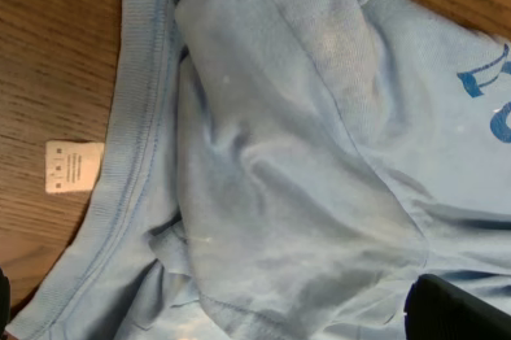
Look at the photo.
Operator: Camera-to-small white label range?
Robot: Around 18.7 centimeters.
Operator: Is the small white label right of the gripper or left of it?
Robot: Left.
